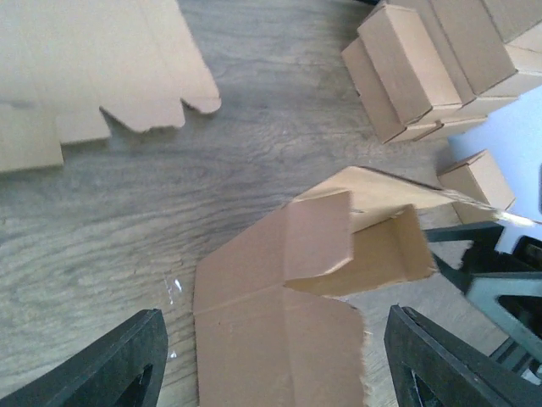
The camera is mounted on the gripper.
How far from the camera would you say the surface at column 135, row 69 is? Use millimeters.

372mm

From the camera, how far is the surface at column 460, row 223? Use millimeters.

613mm

Find the distance between the surface at column 122, row 310 and the camera. Use millimeters.

294mm

Which object lies further away from the lens, the surface at column 480, row 336 or the surface at column 112, row 121?

the surface at column 480, row 336

Who is nearer to the camera, the surface at column 272, row 20 or the surface at column 174, row 276?

the surface at column 174, row 276

Can you measure the surface at column 112, row 121 to the surface at column 480, row 336? Use millimeters.

627mm

